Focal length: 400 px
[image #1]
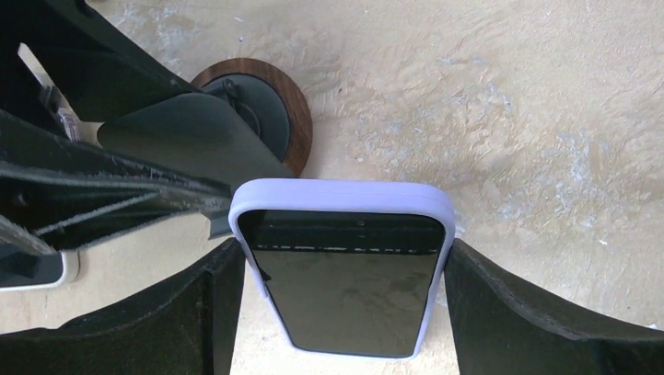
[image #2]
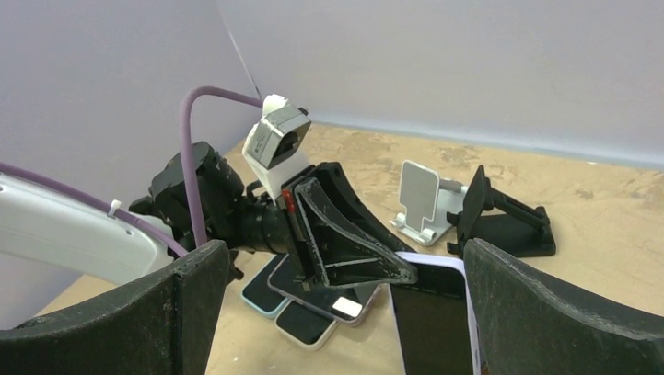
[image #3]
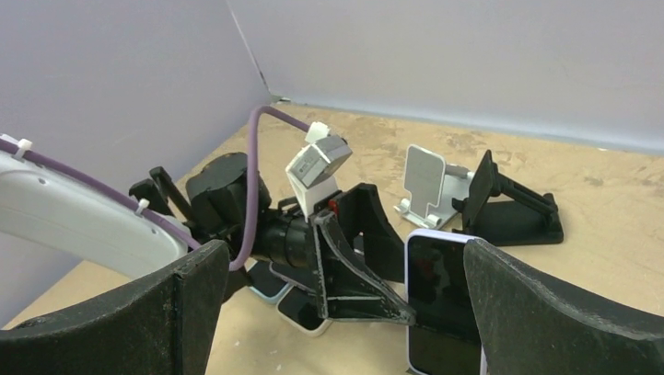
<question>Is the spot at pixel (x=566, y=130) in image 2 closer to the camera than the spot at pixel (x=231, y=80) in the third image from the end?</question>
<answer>No</answer>
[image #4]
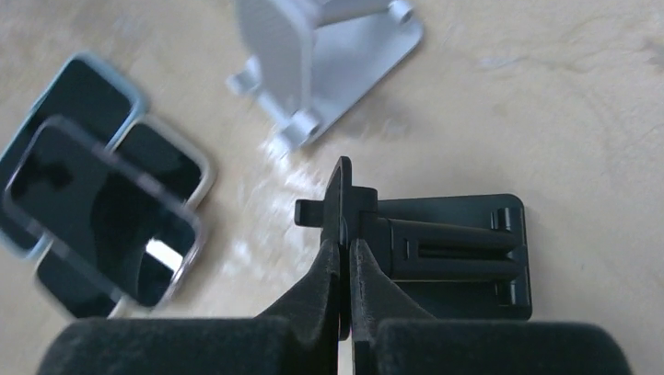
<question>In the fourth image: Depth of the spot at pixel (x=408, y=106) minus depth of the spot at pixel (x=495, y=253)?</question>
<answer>Approximately 0.065 meters</answer>
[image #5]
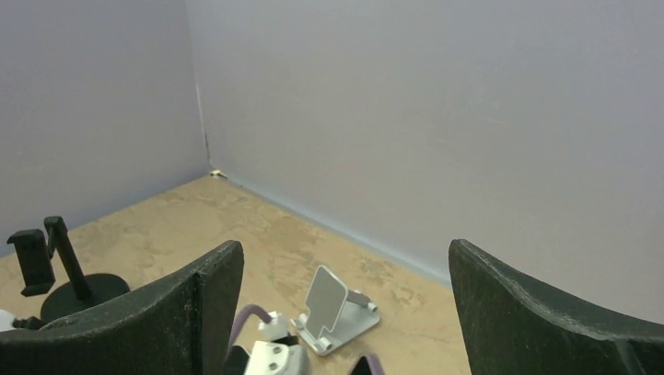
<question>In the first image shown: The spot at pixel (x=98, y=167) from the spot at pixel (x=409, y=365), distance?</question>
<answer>Approximately 0.195 meters</answer>
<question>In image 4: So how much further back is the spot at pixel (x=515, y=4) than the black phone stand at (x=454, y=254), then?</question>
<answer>Approximately 0.073 meters</answer>
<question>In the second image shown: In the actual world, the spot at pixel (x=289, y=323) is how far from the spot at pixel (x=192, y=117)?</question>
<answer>Approximately 0.552 meters</answer>
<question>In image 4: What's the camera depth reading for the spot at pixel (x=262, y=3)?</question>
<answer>Approximately 0.187 meters</answer>
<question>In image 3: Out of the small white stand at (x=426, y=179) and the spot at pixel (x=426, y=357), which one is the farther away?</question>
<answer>The small white stand at (x=426, y=179)</answer>
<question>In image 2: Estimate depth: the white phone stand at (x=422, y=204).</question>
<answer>Approximately 0.516 meters</answer>
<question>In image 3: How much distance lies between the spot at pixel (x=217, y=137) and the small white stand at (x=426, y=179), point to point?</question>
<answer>Approximately 0.569 meters</answer>
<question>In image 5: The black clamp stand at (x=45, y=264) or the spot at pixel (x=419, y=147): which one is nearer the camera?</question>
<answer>The black clamp stand at (x=45, y=264)</answer>
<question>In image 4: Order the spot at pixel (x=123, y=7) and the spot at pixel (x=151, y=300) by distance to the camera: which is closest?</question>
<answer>The spot at pixel (x=151, y=300)</answer>
